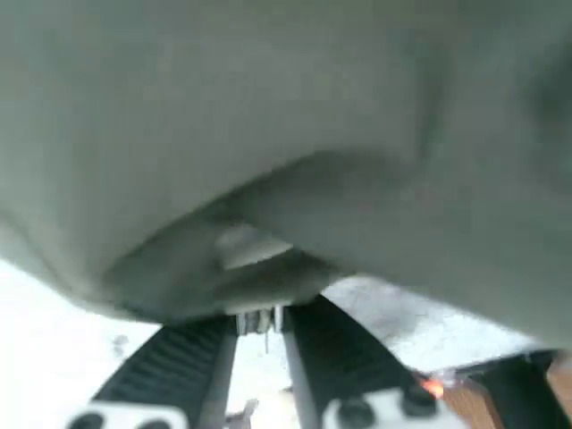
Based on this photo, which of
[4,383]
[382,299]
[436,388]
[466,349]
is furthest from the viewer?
[436,388]

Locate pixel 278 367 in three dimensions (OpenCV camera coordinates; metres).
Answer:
(-0.003, 0.081, 0.215)

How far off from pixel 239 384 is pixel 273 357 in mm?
36

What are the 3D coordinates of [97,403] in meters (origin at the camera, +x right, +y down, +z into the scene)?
(-0.035, 0.035, 0.075)

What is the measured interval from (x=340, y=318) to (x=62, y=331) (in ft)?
0.40

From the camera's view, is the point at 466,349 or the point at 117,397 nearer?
the point at 117,397

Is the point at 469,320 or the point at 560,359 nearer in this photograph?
the point at 469,320

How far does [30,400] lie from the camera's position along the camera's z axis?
216 millimetres

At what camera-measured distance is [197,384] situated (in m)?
0.09

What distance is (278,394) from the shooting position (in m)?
0.24

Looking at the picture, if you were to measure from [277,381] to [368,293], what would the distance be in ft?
0.30

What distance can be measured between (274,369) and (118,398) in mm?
147

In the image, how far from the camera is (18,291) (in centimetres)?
14.2

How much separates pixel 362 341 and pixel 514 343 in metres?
0.18

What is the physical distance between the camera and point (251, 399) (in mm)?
245

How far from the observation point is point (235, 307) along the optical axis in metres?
0.11

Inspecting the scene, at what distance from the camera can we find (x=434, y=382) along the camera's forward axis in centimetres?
26.0

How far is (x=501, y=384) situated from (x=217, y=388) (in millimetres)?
228

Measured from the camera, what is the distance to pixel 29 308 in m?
0.15

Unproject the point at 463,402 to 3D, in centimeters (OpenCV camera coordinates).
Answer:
(12.4, 13.0, 28.1)

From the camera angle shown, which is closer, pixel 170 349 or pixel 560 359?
pixel 170 349

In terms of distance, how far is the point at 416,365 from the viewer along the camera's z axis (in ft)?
0.79

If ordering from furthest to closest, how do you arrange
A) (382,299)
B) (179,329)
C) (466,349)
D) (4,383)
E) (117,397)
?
(466,349), (4,383), (382,299), (179,329), (117,397)
